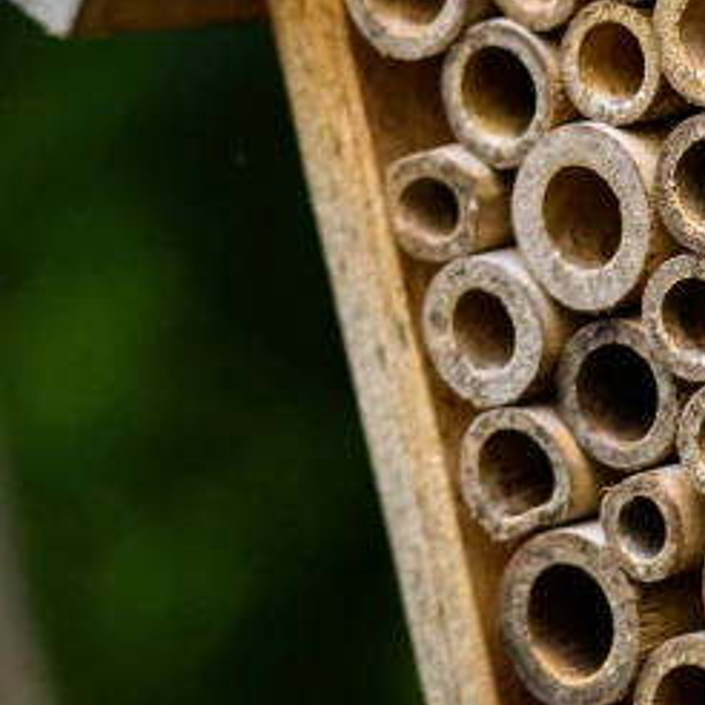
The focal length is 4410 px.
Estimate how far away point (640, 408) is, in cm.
40.2
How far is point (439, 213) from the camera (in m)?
0.408
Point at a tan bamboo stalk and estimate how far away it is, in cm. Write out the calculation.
Location: (586, 617)
Endpoints: (500, 606), (689, 629)
Span in the image = √((689 - 500)² + (629 - 606)²) = 190 px
Actual span ≈ 1.7 cm
Distance from the camera = focal length × actual span / span in the image = 4410 × 1.7 / 190 = 39.5 cm
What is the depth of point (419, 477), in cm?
40.9
